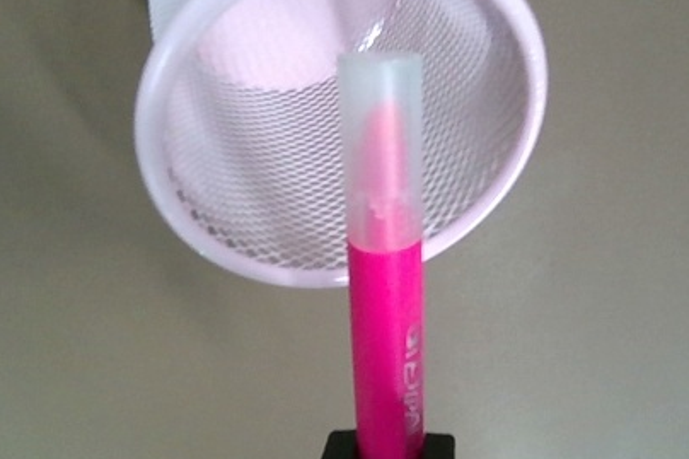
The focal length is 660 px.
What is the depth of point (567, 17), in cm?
26.1
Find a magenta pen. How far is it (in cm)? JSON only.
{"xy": [379, 84], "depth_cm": 11.7}
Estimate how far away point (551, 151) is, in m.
0.31
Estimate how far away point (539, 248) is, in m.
0.35
